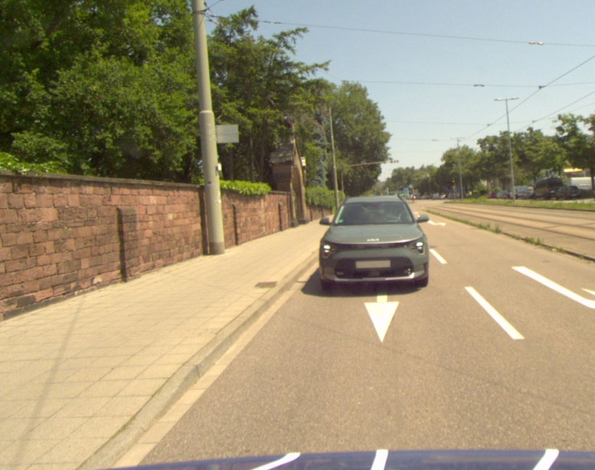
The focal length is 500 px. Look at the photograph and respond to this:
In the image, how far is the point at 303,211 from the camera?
103 feet

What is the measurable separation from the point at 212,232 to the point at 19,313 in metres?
6.89

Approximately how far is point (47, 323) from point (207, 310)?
2109 mm

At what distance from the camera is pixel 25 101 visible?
20085 mm

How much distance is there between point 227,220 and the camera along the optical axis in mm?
16633

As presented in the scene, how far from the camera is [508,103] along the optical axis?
146ft

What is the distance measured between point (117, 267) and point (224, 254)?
177 inches

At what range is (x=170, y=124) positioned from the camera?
21.6 m

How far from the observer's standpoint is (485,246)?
14633 millimetres

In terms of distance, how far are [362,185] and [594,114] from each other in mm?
32675

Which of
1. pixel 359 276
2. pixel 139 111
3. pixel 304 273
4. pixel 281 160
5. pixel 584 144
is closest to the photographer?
pixel 359 276

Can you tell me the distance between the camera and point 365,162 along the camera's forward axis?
2666 inches

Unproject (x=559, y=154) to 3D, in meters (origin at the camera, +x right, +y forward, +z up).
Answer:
(32.38, 56.60, 9.74)

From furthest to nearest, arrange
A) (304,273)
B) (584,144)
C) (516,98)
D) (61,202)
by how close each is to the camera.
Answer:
(584,144) → (516,98) → (304,273) → (61,202)

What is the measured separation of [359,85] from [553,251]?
61178mm

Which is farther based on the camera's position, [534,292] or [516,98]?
[516,98]

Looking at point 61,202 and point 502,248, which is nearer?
point 61,202

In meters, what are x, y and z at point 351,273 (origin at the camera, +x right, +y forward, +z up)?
(0.90, 7.70, -0.58)

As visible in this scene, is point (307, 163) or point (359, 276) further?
point (307, 163)

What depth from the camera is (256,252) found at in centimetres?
1575

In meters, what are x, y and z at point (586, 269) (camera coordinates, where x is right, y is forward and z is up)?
(6.03, 9.60, -0.73)

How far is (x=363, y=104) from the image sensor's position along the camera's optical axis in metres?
66.5

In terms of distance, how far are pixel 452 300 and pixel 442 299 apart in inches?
6.2
